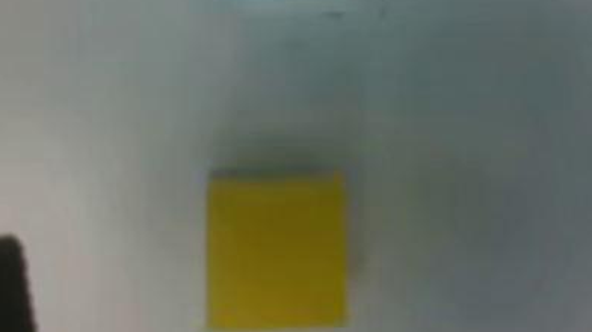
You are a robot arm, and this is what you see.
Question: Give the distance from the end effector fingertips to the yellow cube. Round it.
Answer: 14 cm

